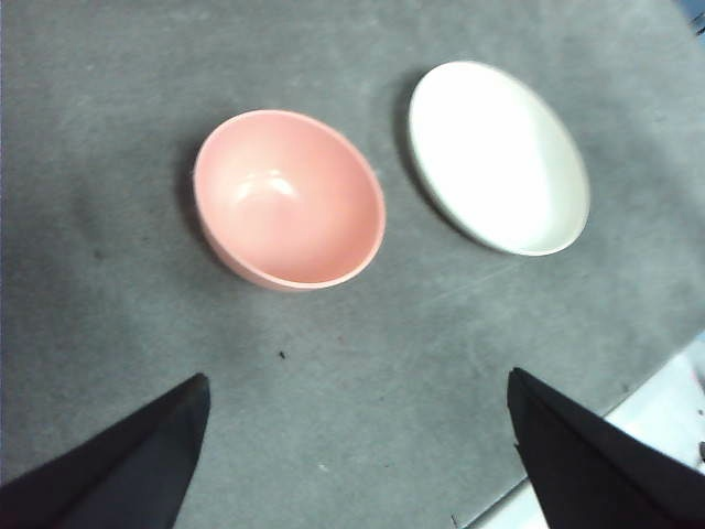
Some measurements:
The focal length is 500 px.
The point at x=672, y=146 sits 26.0 inches from the camera.
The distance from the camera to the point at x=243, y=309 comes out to 12.7 inches.
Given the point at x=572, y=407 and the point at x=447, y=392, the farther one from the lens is the point at x=447, y=392.
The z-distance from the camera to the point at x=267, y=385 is 12.3 inches.
